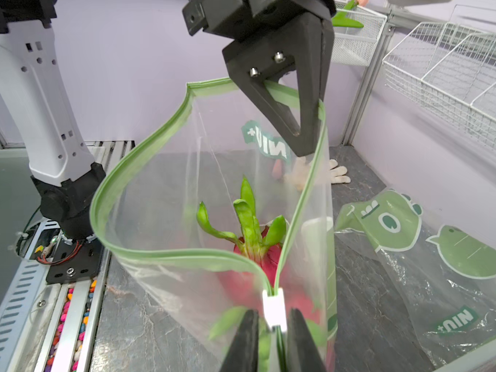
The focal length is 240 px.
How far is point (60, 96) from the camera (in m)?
0.318
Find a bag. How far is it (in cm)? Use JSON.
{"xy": [465, 300], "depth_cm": 38.1}
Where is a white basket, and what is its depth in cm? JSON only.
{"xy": [356, 41], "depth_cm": 56.3}
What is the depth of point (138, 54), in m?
0.590
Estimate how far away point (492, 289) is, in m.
0.381
